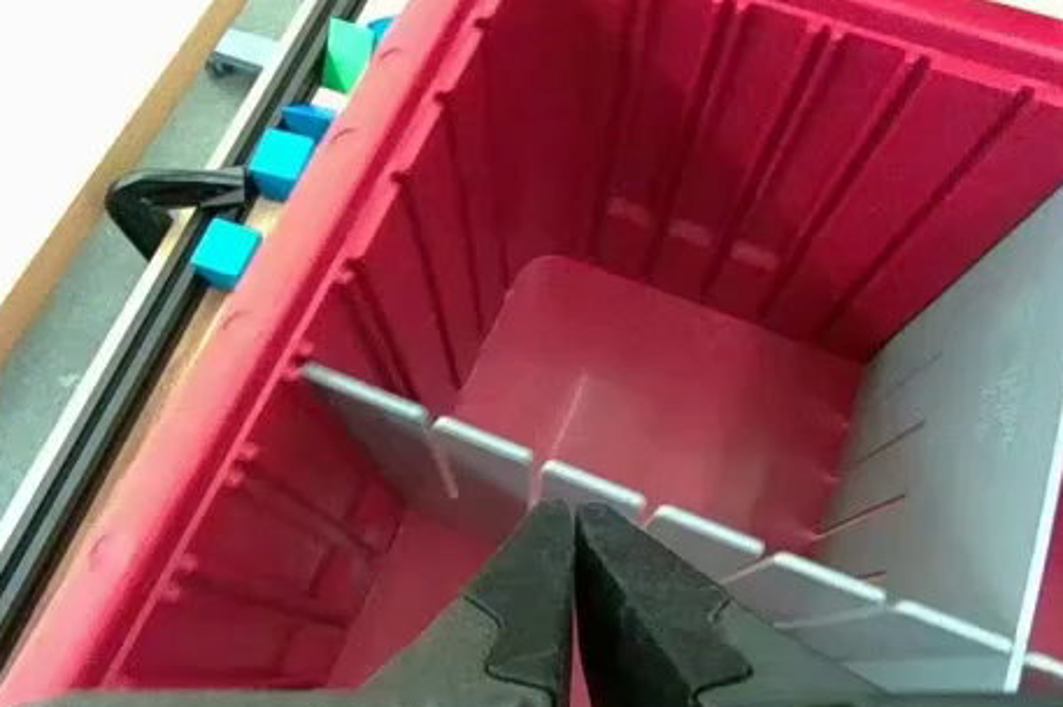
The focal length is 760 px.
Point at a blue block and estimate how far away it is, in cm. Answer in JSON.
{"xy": [229, 243], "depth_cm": 41.5}
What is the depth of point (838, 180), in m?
0.28
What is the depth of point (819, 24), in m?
0.24
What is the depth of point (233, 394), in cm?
19.7
